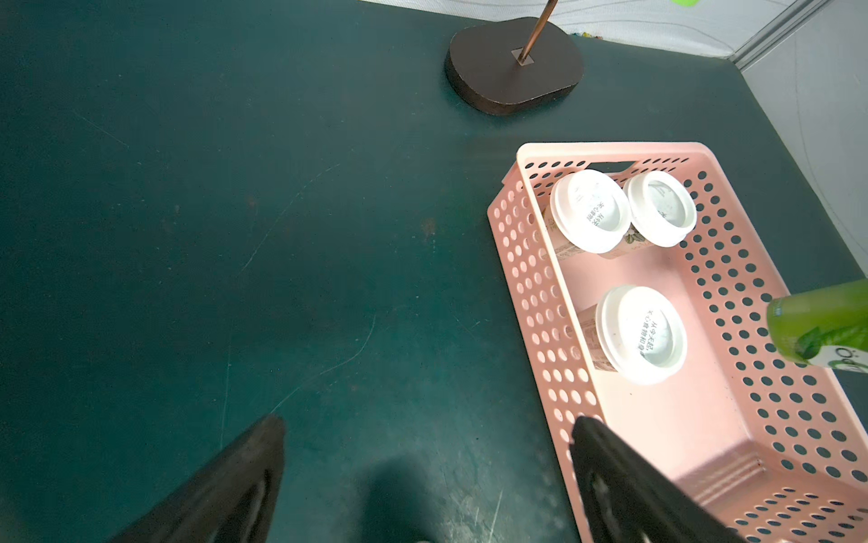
Question: Viewing this photo on a small screen that starts at the top and scrolls down, which of the yogurt lid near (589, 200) or the white-lidded yogurt cup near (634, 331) comes into view last?
A) the white-lidded yogurt cup
B) the yogurt lid
Answer: A) the white-lidded yogurt cup

Question: With a dark bar growing down from the image's top, would the white-lidded yogurt cup stay uncovered longer than the yogurt lid?
A) yes
B) no
Answer: A) yes

Question: If the yogurt lid gets towed away from the middle of the image, which side goes first, left or right?
A) right
B) left
Answer: A) right

